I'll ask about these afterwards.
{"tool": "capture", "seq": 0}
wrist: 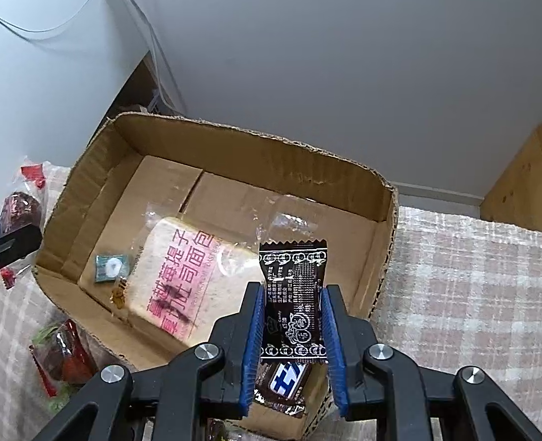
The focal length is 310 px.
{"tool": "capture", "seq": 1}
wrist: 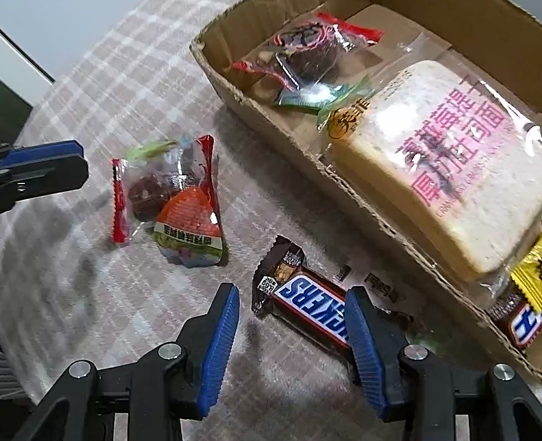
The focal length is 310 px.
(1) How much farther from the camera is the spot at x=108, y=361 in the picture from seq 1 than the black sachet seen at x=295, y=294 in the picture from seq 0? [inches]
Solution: 2.0 inches
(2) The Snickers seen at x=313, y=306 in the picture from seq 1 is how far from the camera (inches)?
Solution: 5.5 inches
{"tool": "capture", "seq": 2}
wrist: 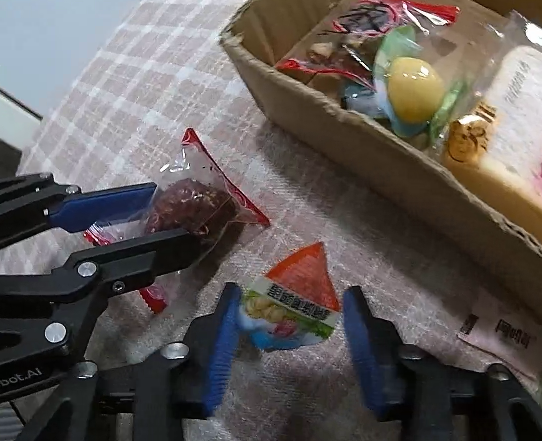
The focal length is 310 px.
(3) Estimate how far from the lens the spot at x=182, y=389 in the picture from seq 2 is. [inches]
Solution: 2.7 inches
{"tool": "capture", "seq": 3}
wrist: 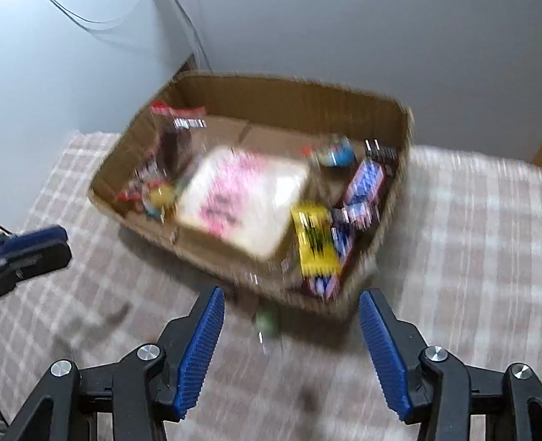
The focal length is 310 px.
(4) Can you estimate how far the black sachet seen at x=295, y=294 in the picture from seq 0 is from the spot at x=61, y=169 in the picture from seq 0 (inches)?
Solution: 14.4 inches
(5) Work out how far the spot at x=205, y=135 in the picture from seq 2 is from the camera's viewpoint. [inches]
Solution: 6.7 inches
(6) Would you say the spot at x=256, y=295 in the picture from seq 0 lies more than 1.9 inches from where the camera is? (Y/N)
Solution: Y
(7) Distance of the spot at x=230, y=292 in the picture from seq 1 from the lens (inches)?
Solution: 4.4 inches
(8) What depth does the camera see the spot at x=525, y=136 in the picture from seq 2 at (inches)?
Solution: 3.0 inches
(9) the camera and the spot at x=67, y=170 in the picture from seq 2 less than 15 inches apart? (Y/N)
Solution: Y
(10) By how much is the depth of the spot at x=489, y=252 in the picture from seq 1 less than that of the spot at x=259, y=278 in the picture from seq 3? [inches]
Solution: 4.2 inches
